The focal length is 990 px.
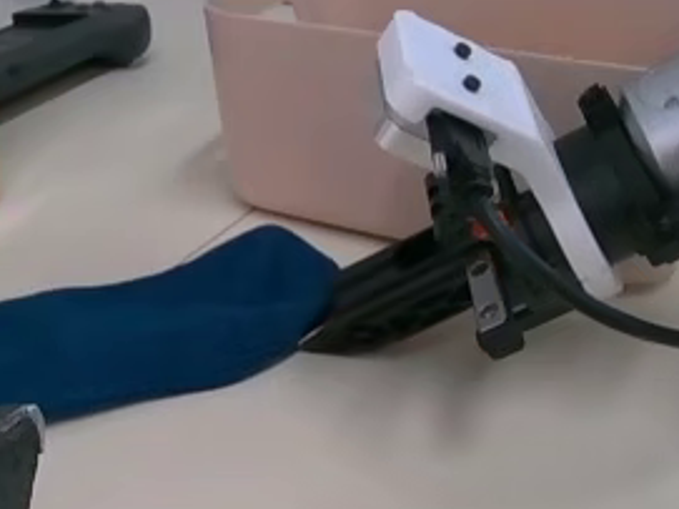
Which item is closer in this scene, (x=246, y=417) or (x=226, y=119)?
(x=246, y=417)

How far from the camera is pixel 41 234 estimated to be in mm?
468

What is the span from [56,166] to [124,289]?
0.162 meters

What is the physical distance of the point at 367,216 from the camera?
0.445 meters

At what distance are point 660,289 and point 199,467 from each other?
209 millimetres

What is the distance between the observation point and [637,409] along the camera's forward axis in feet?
1.142

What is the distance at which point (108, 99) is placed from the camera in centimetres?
63.1

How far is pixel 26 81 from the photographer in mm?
606

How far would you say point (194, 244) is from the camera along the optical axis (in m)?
0.458

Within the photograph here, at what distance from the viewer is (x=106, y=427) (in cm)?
34.1

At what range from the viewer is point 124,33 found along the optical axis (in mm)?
668

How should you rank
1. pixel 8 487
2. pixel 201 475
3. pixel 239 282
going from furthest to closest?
pixel 239 282
pixel 201 475
pixel 8 487

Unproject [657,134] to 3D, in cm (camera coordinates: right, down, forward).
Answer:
(9.6, -3.6, 30.9)

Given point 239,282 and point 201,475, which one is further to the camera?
point 239,282

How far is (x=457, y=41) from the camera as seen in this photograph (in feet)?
1.023

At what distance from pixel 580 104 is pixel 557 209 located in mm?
44

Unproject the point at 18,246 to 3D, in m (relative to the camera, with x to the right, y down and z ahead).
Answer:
(-0.151, -0.003, 0.458)

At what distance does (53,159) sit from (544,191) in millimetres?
328

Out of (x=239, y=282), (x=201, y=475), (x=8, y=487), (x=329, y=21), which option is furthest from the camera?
(x=329, y=21)

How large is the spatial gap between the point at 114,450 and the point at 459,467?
0.383 feet

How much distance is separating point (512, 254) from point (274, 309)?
12.9 centimetres

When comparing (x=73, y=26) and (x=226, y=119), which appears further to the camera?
(x=73, y=26)

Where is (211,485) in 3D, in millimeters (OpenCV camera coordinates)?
(-42, 75, 315)
